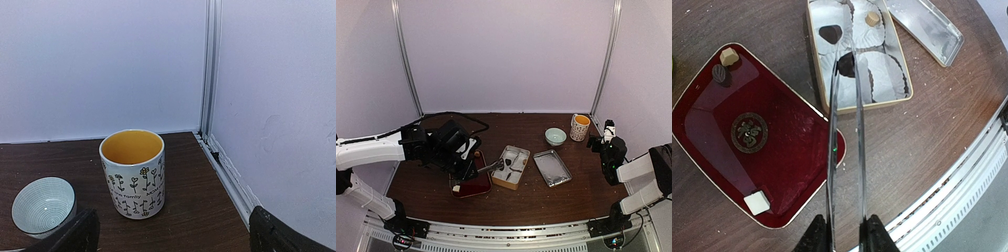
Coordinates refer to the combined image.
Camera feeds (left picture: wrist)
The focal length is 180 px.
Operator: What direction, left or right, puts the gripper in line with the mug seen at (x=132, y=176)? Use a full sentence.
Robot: Relative to the gripper, the mug seen at (x=132, y=176) is on the left.
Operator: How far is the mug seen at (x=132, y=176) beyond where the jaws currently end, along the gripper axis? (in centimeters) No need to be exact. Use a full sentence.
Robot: Looking down the gripper's axis, the fingertips are behind the mug seen at (x=132, y=176) by 10 centimeters.
